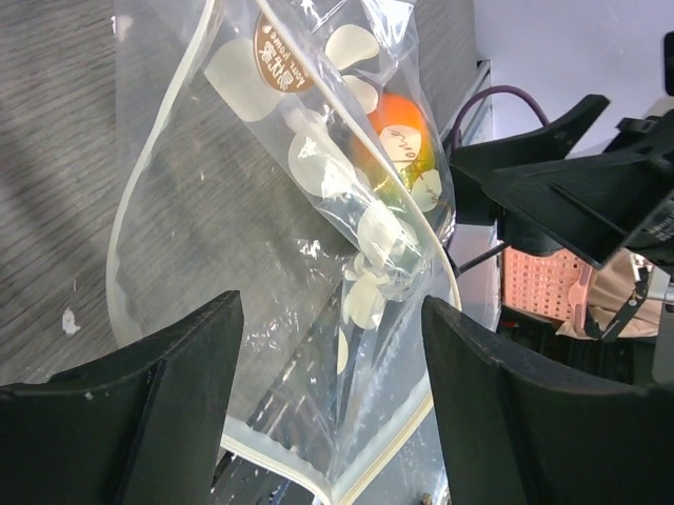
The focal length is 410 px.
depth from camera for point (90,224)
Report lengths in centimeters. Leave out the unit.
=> 14.5
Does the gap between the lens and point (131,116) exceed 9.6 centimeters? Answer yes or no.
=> Yes
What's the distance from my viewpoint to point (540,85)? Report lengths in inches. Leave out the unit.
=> 24.6
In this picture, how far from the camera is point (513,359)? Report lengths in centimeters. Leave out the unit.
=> 8.7
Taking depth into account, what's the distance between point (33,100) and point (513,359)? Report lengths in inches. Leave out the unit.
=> 6.0
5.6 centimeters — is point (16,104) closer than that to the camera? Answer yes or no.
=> No
